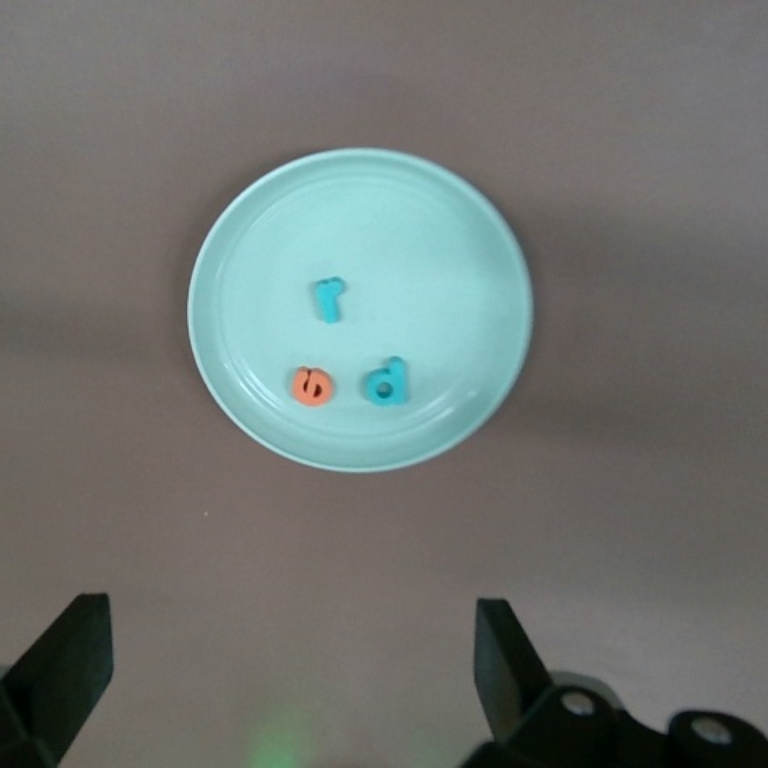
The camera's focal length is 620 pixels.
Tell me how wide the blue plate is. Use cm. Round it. about 20cm
